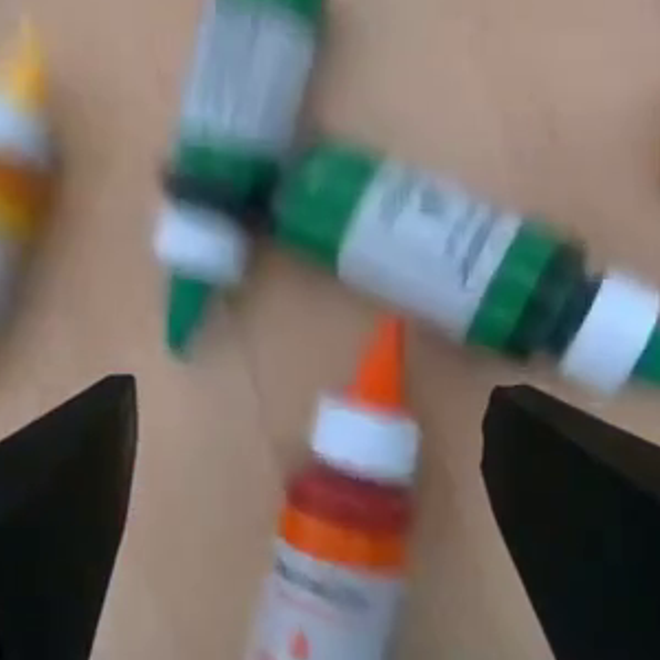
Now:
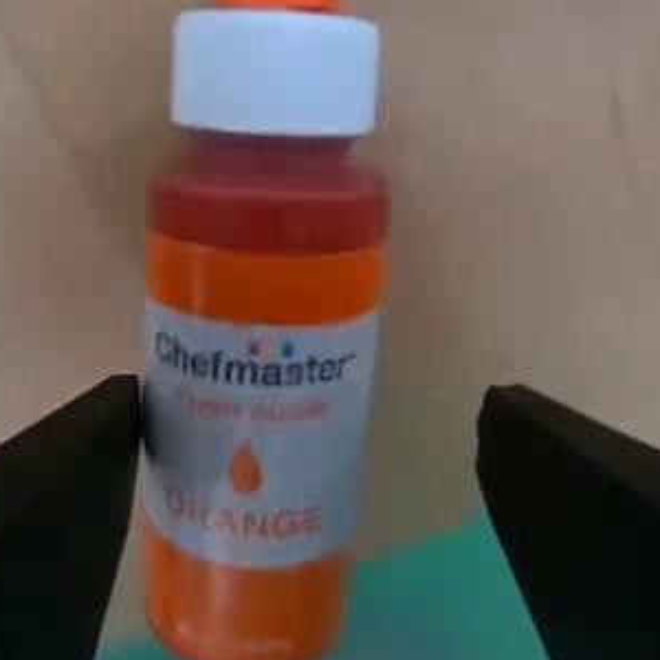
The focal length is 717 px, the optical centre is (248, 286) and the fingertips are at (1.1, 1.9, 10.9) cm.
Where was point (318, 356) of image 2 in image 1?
[355, 587]
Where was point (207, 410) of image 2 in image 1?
[289, 604]
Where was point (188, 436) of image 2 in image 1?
[277, 619]
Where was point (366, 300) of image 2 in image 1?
[391, 561]
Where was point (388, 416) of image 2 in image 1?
[408, 650]
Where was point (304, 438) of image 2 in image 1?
[339, 637]
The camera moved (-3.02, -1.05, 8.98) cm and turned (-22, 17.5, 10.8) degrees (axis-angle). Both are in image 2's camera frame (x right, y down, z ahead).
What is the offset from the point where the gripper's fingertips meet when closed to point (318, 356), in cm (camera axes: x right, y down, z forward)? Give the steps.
Match in image 1: (355, 587)
Lens distortion: small
With the camera's turn undone = (355, 587) rotated by (22, -17.5, -10.8) degrees = (158, 292)
Parallax in x = 158 - 318 = -160 px
Pixels from centre = 158 - 248 = -90 px
Depth = (focal length * move right - pixels from centre * move ahead) / parallax = (717 * (-3.02) - (-90) * 8.98) / (-160) = (-2165.34 - (-808.2)) / (-160) = -1357.14 / (-160) = 8.5 cm
Right of the camera = (x - centre x) * depth / focal length = (318 - 248) * 8.5 / 717 = 0.8 cm
Down from the camera = (y - centre y) * depth / focal length = (356 - 286) * 8.5 / 717 = 0.8 cm
Offset = (right, down, depth) - fingertips = (0.8, 0.8, 8.5) - (1.1, 1.9, 10.9) = (-0.3, -1.1, -2.4) cm
Between the fingers? no
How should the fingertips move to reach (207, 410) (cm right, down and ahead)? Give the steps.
Match in image 1: (289, 604)
Lens distortion: small
With the camera's turn undone = (289, 604) rotated by (22, -17.5, -10.8) degrees = (102, 321)
Parallax in x = 102 - 207 = -105 px
Pixels from centre = 102 - 248 = -146 px
Depth = (focal length * move right - pixels from centre * move ahead) / parallax = (717 * (-3.02) - (-146) * 8.98) / (-105) = (-2165.34 - (-1311.08)) / (-105) = -854.26 / (-105) = 8.1 cm
Right of the camera = (x - centre x) * depth / focal length = (207 - 248) * 8.1 / 717 = -0.5 cm
Down from the camera = (y - centre y) * depth / focal length = (410 - 286) * 8.1 / 717 = 1.4 cm
Offset = (right, down, depth) - fingertips = (-0.5, 1.4, 8.1) - (1.1, 1.9, 10.9) = (-1.6, -0.5, -2.8) cm
Between the fingers? maybe
